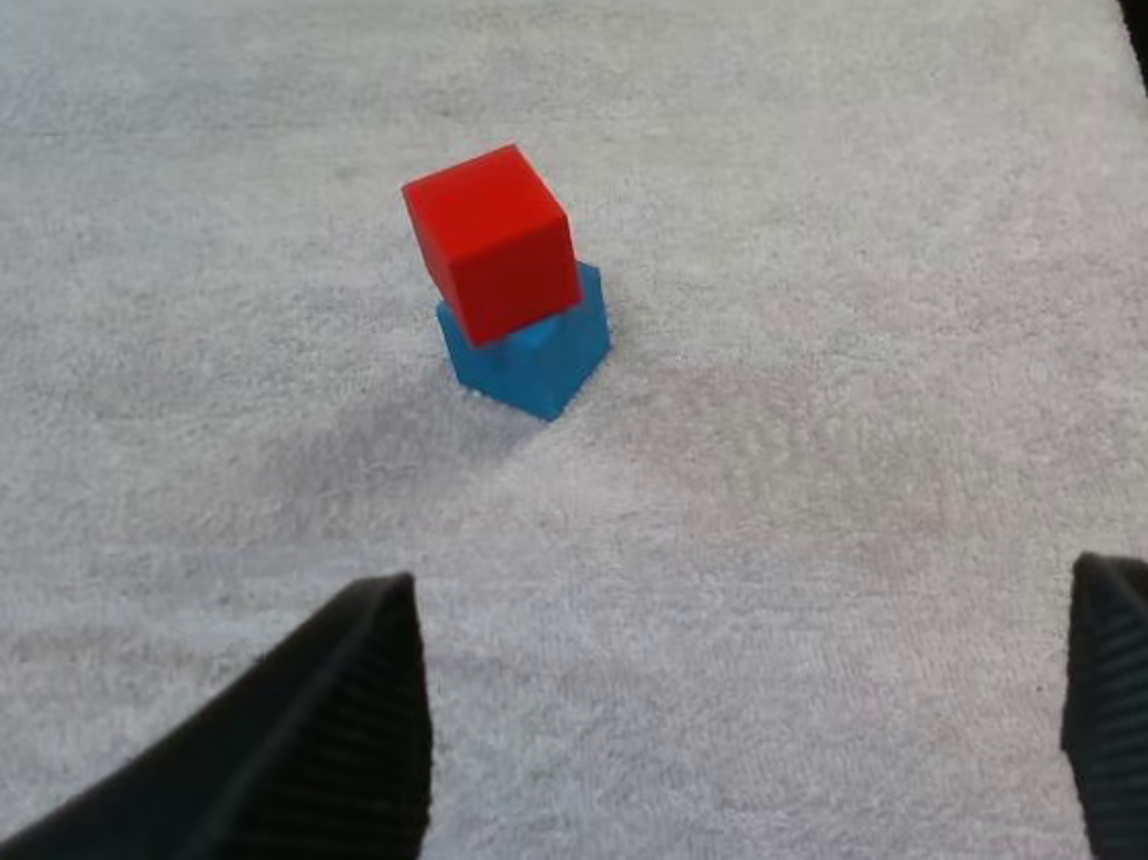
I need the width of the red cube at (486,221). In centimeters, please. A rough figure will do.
5 cm
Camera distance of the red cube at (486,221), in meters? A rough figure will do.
0.37 m
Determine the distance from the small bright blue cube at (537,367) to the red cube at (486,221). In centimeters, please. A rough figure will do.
5 cm
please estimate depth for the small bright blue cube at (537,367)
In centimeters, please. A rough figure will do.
39 cm
